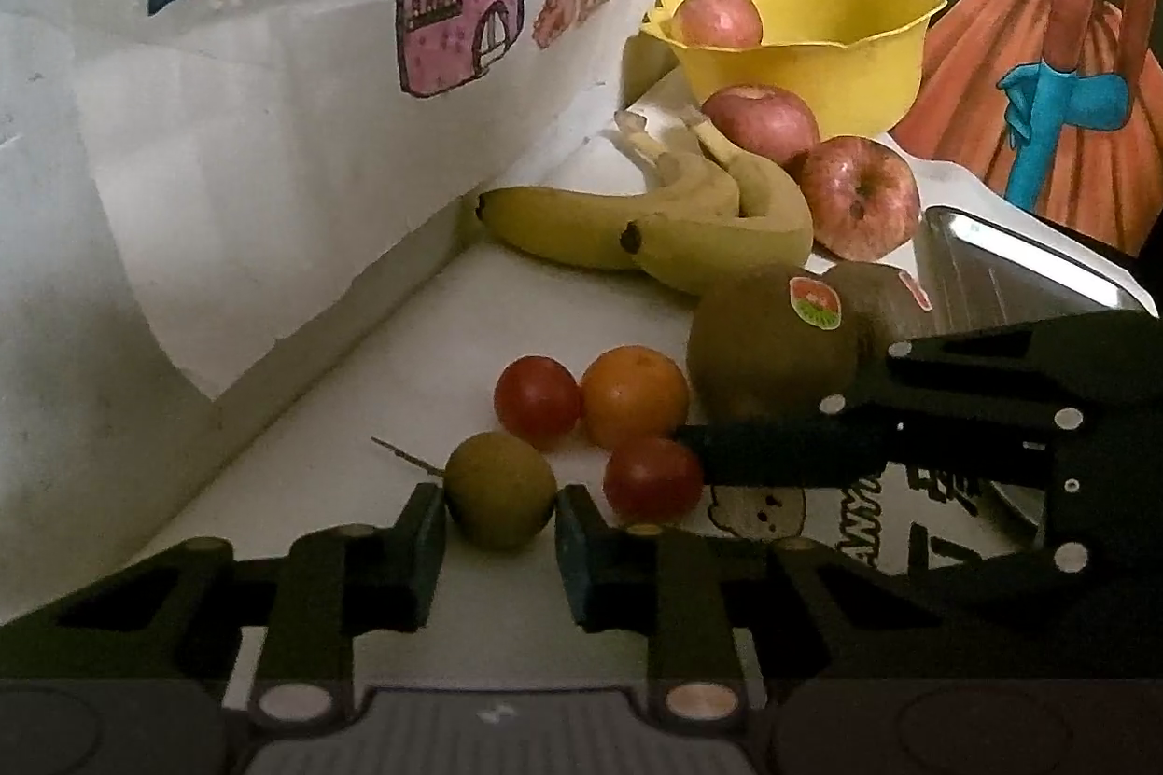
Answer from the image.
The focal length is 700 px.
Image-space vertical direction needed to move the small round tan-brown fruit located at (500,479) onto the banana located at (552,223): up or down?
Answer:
Up.
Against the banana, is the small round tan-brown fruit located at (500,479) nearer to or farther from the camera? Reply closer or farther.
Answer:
Closer.
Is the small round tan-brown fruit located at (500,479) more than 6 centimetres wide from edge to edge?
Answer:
No.
